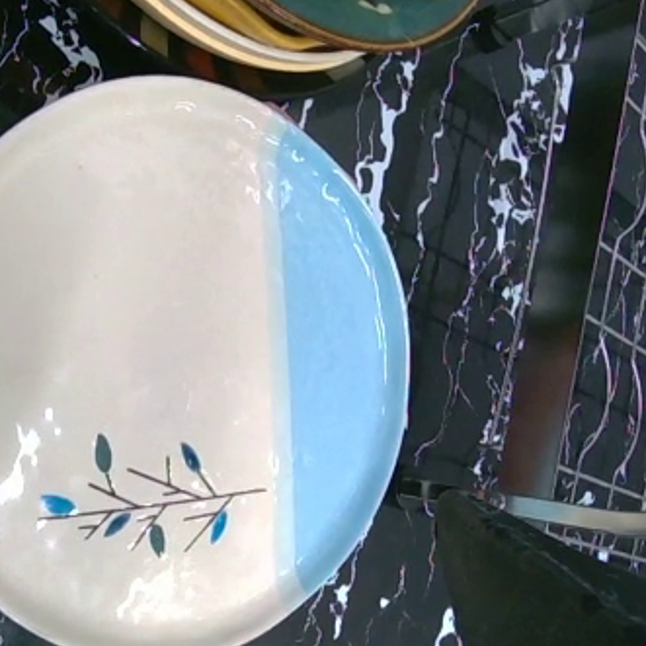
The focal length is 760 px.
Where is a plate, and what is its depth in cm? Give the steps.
Position in the image: (153, 332)
Edges: (2, 137), (305, 596)
Size in pixels = sqrt((305 - 2)^2 + (596 - 137)^2) = 550 px
Real size ≈ 20.6 cm
Distance = focal length * real size / size in pixels = 760 * 20.6 / 550 = 28.5 cm
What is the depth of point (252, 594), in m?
0.301
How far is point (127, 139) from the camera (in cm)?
25.8
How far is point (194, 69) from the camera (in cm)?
28.4
